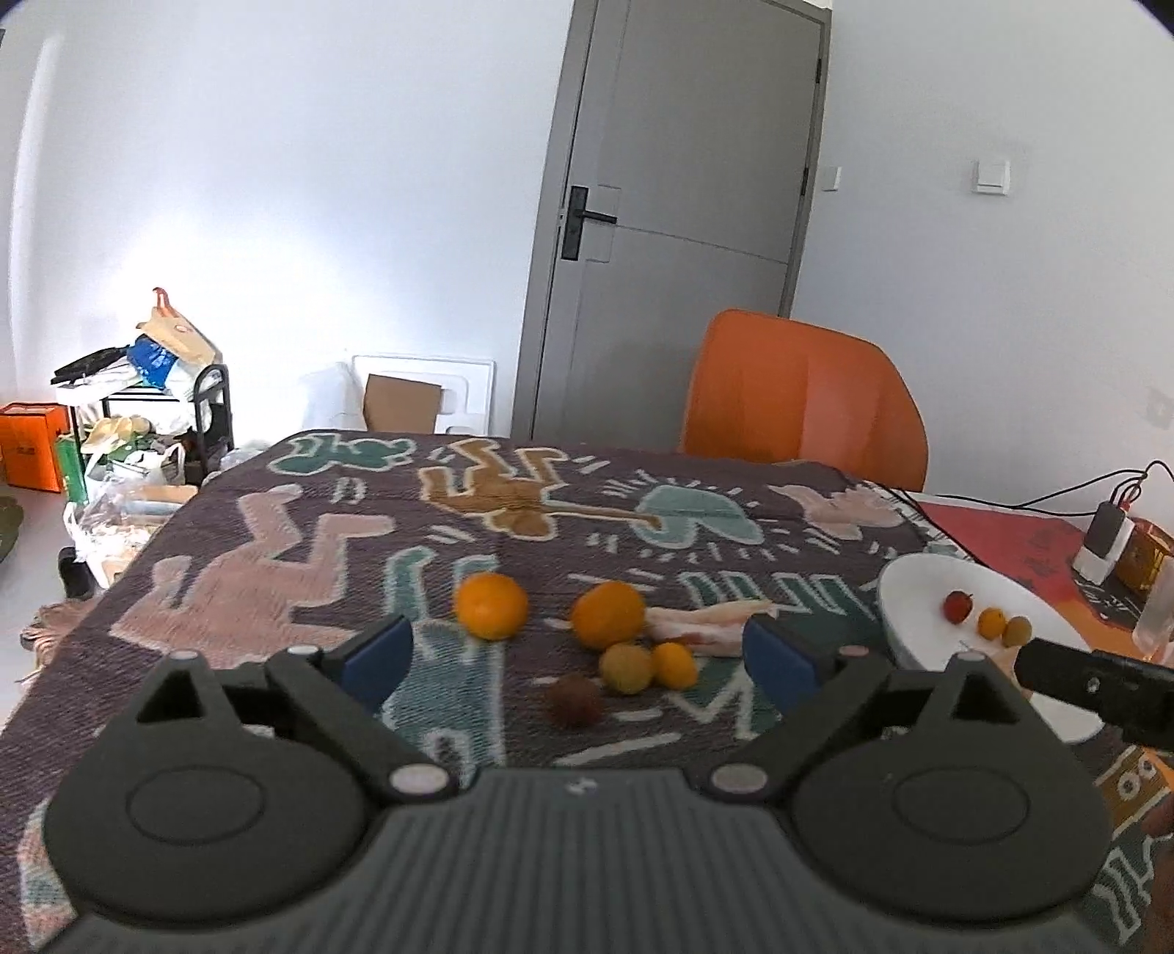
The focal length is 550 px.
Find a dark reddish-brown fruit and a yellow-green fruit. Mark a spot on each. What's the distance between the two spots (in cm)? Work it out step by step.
Dark reddish-brown fruit: at (577, 702), depth ≈ 23.5 cm
Yellow-green fruit: at (626, 666), depth ≈ 25.4 cm
Gap across the image ≈ 2.6 cm
Depth gap = 25.4 - 23.5 = 1.9 cm
Distance = sqrt(gap across the image^2 + depth gap^2) = sqrt(2.6^2 + 1.9^2) = 3.2 cm
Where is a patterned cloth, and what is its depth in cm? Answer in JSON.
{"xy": [293, 557], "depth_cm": 31.4}
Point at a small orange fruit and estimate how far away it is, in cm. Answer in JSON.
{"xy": [676, 664], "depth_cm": 26.3}
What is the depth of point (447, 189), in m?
1.418
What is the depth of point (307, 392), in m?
1.438
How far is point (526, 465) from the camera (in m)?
0.490
